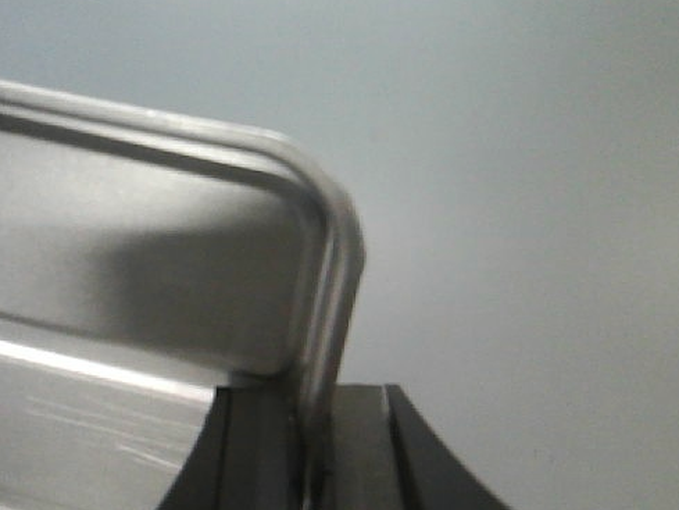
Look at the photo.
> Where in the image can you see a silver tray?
<79, 286>
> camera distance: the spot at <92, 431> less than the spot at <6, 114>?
no
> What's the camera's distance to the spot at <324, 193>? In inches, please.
4.5 inches
